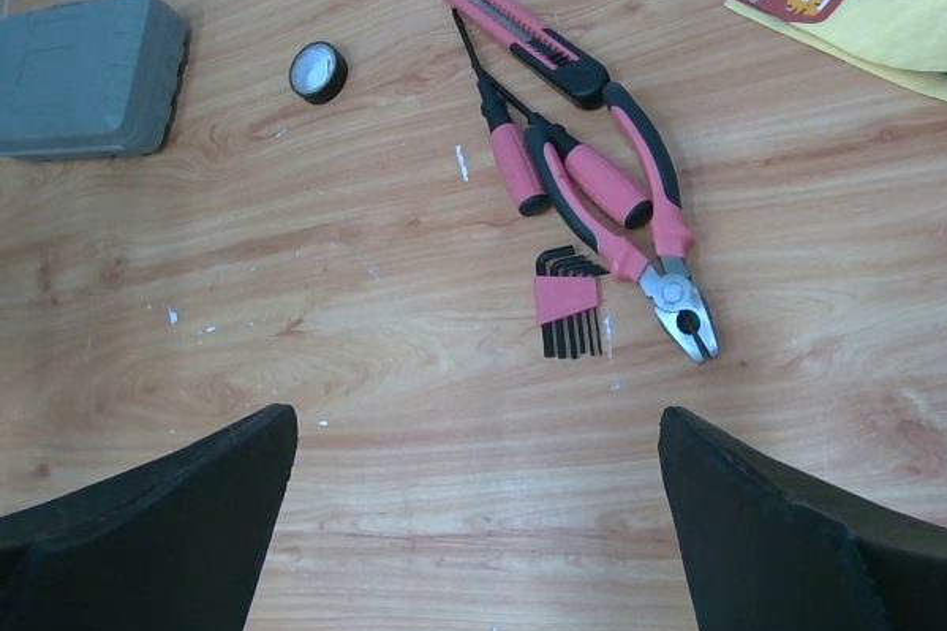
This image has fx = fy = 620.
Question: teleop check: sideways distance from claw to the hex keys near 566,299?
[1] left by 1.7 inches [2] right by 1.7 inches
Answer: [2]

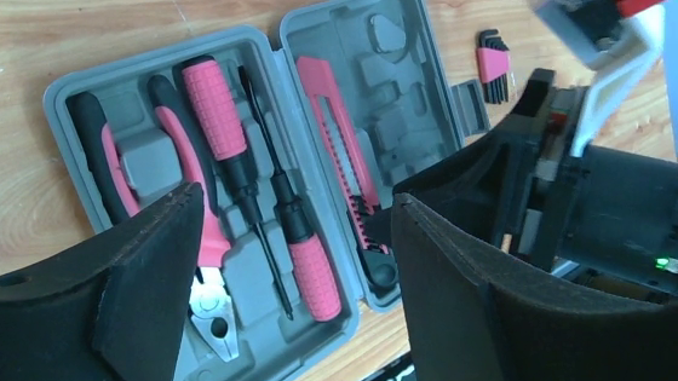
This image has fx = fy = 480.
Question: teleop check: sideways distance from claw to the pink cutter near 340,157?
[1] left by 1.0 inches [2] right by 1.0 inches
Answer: [2]

